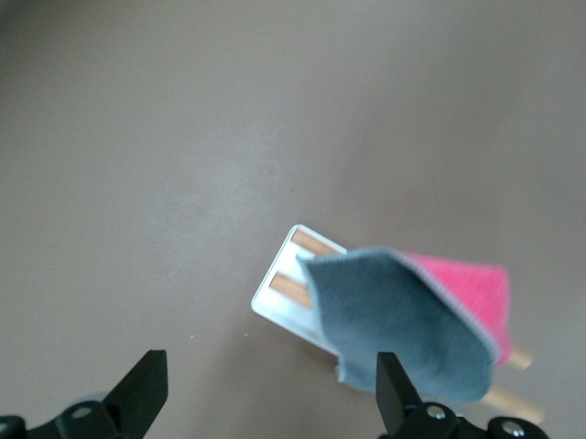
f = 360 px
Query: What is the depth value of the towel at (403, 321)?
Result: About 11.8in.
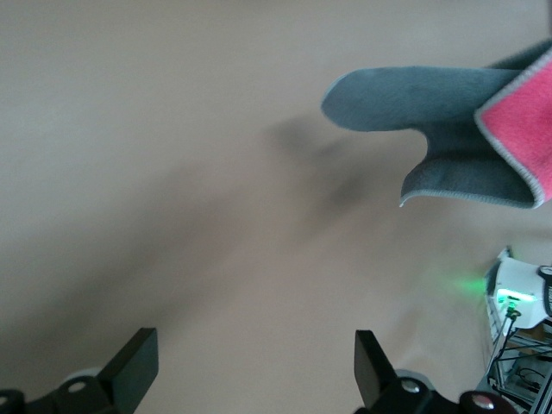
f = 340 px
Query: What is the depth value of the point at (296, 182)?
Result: About 16.5in.
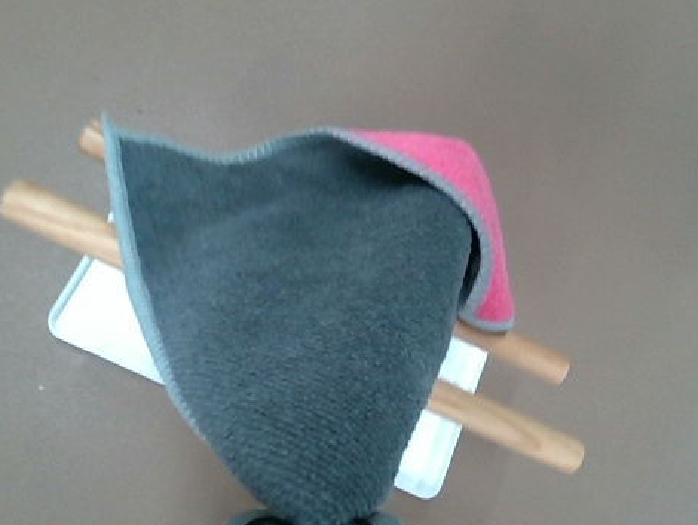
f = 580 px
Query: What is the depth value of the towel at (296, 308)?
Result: About 6.4in.
